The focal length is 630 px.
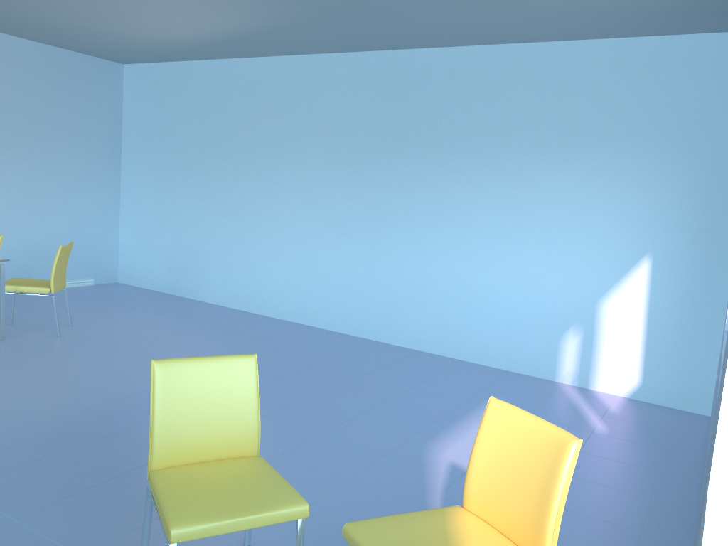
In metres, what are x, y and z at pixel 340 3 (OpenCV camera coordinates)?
(-0.16, -1.79, 4.20)

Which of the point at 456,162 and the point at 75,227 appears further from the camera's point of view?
the point at 75,227

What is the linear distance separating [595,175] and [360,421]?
2.49 m

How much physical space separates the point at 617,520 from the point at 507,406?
48.2 inches

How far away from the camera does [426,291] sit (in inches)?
204

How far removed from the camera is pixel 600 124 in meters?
4.54

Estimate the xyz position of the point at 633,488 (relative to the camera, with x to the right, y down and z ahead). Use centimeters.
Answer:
(126, 100, 294)

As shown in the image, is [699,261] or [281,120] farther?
[281,120]

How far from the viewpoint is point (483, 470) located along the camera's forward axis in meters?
1.80

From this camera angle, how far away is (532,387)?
443cm

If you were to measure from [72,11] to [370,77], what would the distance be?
243 centimetres

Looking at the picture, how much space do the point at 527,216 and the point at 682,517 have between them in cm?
254

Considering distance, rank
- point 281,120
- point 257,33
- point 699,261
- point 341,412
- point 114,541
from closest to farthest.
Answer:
1. point 114,541
2. point 341,412
3. point 699,261
4. point 257,33
5. point 281,120

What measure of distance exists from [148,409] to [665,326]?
10.9 ft

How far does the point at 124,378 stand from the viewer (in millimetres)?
3953

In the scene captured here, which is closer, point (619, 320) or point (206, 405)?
point (206, 405)

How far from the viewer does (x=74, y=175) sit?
6783 mm

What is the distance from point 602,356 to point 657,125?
64.8 inches

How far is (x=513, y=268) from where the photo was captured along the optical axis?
4785 mm

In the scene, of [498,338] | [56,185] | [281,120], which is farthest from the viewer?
[56,185]

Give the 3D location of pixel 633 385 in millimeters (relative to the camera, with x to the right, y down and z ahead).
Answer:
(1855, 775, 4334)

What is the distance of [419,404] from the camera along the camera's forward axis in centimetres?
390

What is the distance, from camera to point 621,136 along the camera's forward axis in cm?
446
